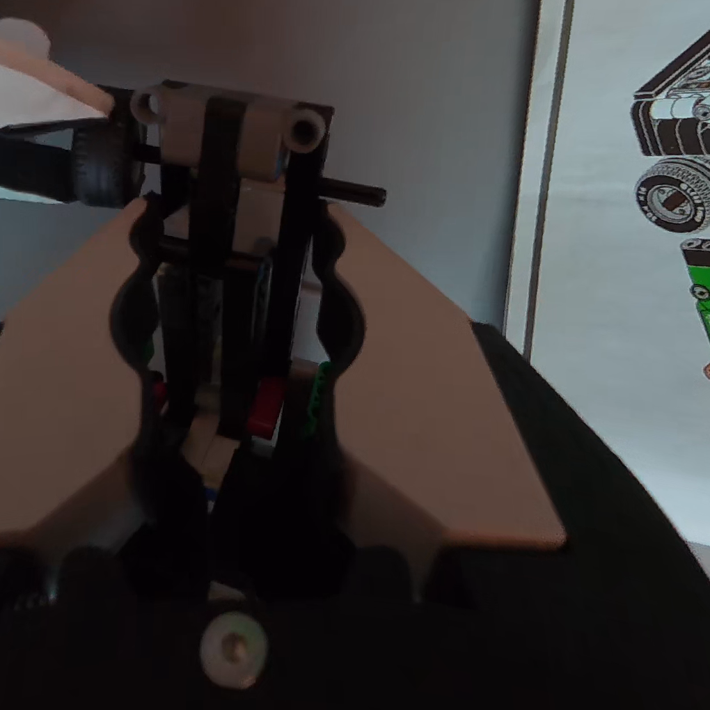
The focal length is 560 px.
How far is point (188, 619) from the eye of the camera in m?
0.054

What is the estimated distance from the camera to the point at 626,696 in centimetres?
6.2

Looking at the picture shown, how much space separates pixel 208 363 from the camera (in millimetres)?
151

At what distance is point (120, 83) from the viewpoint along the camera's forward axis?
0.619 feet

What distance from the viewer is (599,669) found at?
0.063 metres

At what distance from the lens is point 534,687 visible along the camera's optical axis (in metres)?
0.057

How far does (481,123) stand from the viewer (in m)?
0.176

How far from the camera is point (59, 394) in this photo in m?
0.075

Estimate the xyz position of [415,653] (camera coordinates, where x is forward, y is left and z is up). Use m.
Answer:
(0.056, -0.004, -0.025)

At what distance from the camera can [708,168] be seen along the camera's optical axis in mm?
167
